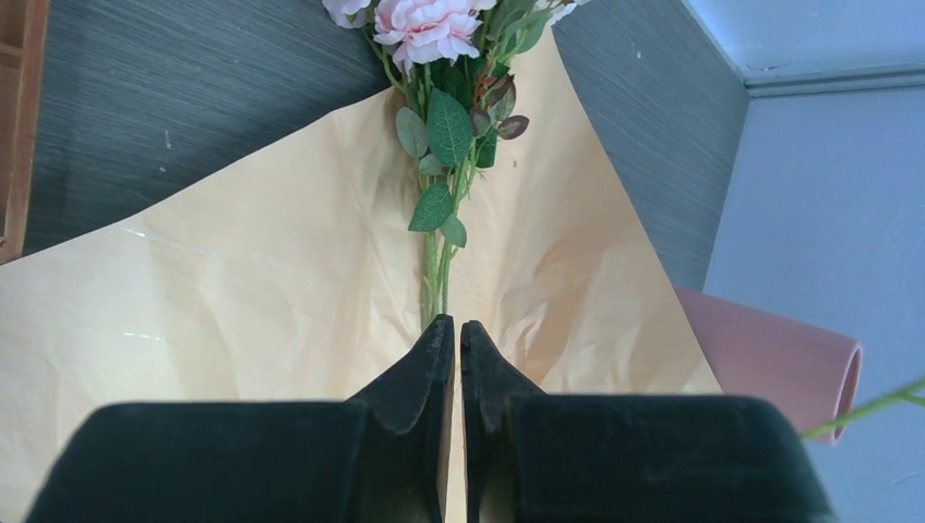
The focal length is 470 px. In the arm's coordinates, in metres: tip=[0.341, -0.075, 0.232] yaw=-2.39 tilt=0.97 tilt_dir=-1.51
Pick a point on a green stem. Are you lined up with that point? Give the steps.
Green stem: at (837, 424)
Where the gripper would land, going straight down: (254, 255)
Gap right in the image ≈ 0.335 m
Gap up in the image ≈ -0.139 m
Image right, in the arm's axes = (cos(yaw), sin(yaw)) = (cos(-2.39), sin(-2.39)) = (-0.731, -0.683)
Image up, in the arm's axes = (-sin(yaw), cos(yaw)) = (0.683, -0.731)
Move = gap right × image right + gap up × image up = 0.335 × (-0.731, -0.683) + (-0.139) × (0.683, -0.731) = (-0.340, -0.127) m
Goal = tip + move = (0.341, -0.075) + (-0.340, -0.127) = (0.001, -0.202) m
Distance to move = √((-0.340)² + (-0.127)²) = 0.363 m
Lined up (within 0.02 m)? 0.363 ≥ 0.02, so no
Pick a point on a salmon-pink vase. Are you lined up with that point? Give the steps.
Salmon-pink vase: at (781, 360)
Where the gripper would land, going straight down: (254, 255)
Gap right in the image ≈ 0.328 m
Gap up in the image ≈ -0.097 m
Image right, in the arm's axes = (cos(yaw), sin(yaw)) = (cos(-2.39), sin(-2.39)) = (-0.731, -0.683)
Image up, in the arm's axes = (-sin(yaw), cos(yaw)) = (0.683, -0.731)
Move = gap right × image right + gap up × image up = 0.328 × (-0.731, -0.683) + (-0.097) × (0.683, -0.731) = (-0.306, -0.153) m
Goal = tip + move = (0.341, -0.075) + (-0.306, -0.153) = (0.035, -0.228) m
Distance to move = √((-0.306)² + (-0.153)²) = 0.342 m
Lined up (within 0.02 m)? 0.342 ≥ 0.02, so no
